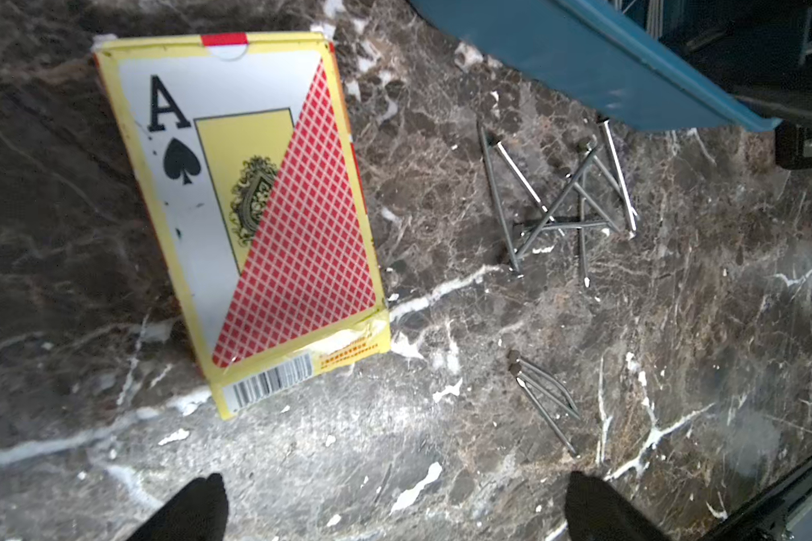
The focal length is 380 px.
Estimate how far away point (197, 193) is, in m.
0.11
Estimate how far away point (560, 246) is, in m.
0.22
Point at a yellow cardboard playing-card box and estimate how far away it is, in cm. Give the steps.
Location: (230, 105)
Endpoints: (155, 230), (355, 162)
Span in the image = √((355 − 155)² + (230 − 162)²) = 211 px
Actual span ≈ 6.4 cm
Depth = focal length × actual span ÷ span in the image = 380 × 6.4 ÷ 211 = 11.5 cm
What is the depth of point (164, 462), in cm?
13.0
